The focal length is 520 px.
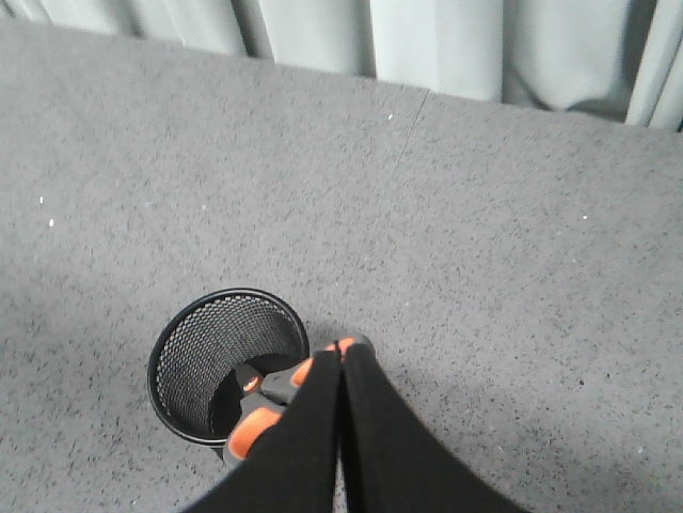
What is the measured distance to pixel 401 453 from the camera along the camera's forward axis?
72 millimetres

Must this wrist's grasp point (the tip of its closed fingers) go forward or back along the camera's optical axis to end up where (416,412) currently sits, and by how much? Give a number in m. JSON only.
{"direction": "forward", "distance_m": 0.240}

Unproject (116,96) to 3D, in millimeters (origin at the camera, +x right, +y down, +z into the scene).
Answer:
(-250, -162, 576)

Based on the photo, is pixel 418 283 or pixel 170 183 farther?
pixel 170 183

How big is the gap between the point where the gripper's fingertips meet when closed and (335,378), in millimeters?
23

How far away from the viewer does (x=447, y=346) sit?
381 mm

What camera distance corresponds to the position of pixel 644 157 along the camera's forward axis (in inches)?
17.97

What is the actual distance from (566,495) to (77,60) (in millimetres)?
652

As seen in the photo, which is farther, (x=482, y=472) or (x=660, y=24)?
(x=660, y=24)

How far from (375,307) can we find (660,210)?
9.64 inches

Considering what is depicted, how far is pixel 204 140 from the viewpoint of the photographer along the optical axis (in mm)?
525

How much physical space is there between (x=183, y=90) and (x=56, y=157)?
0.145 meters

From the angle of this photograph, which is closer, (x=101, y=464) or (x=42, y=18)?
(x=101, y=464)

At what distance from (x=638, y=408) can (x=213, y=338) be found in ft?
0.914

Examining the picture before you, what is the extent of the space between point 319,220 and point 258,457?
38.8 centimetres

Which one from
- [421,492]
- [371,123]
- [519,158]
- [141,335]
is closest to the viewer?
[421,492]

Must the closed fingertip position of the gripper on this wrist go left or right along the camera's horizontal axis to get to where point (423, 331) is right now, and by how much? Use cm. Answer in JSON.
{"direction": "right", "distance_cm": 5.7}

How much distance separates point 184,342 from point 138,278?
157 millimetres

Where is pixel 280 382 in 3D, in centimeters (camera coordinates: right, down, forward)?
(-3.4, 7.0, 27.0)

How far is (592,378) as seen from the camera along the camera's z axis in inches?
14.08

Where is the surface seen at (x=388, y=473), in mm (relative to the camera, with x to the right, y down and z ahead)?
(6, 29, 67)

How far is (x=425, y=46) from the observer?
0.496 m

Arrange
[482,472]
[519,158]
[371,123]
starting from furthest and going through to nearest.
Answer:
[371,123]
[519,158]
[482,472]

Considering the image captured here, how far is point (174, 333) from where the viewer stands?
0.303 metres

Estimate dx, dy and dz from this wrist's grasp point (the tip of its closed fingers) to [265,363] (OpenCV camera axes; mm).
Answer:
(-59, 54, 261)

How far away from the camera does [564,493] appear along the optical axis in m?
0.321

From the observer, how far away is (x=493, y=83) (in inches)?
20.25
